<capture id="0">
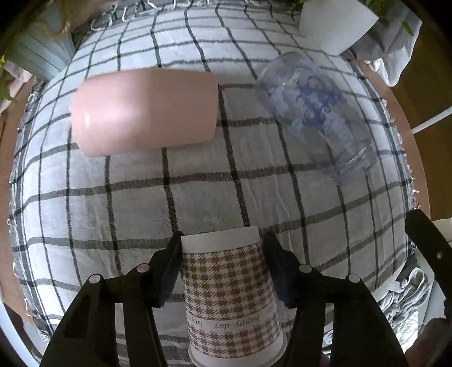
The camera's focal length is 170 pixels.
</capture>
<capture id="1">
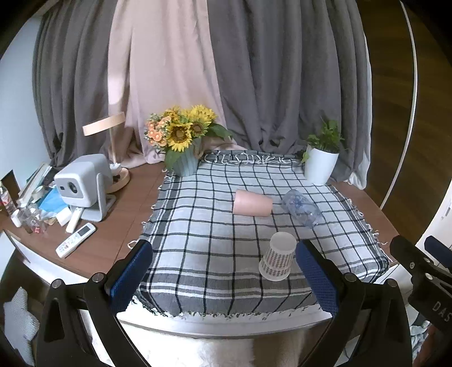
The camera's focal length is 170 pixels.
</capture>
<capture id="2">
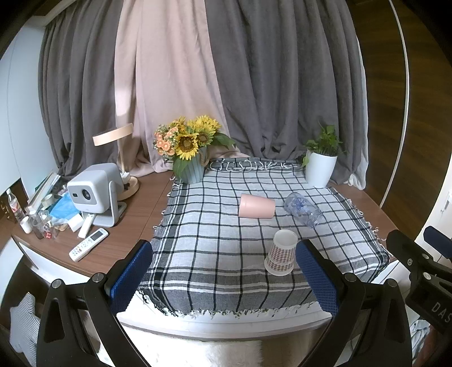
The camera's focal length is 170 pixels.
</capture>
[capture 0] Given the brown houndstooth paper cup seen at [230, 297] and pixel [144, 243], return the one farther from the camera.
pixel [144, 243]
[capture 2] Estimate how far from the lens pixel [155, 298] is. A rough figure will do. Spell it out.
three hundred forty-one millimetres
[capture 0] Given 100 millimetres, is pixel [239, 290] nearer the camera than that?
yes
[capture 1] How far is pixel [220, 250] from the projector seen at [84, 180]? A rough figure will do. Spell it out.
four hundred sixteen millimetres
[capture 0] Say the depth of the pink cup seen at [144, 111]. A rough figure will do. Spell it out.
ninety-four millimetres
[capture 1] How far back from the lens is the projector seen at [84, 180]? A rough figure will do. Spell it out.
three hundred sixty-five millimetres
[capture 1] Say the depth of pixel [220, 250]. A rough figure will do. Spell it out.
three hundred ninety-six millimetres
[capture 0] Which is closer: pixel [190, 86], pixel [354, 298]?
pixel [354, 298]
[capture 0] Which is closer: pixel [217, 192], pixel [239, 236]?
pixel [239, 236]
